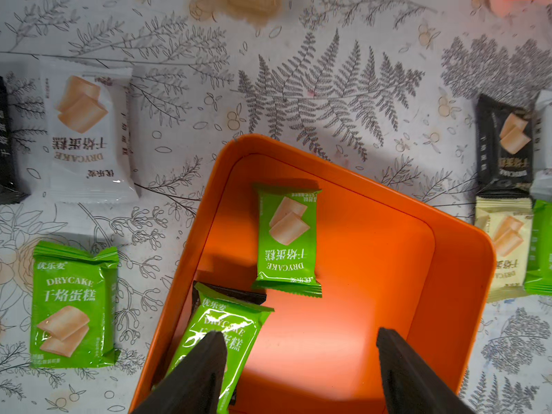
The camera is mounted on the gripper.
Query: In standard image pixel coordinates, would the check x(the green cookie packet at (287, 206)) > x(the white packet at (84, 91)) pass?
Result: yes
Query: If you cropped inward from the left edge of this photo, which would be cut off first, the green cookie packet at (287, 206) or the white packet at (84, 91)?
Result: the white packet
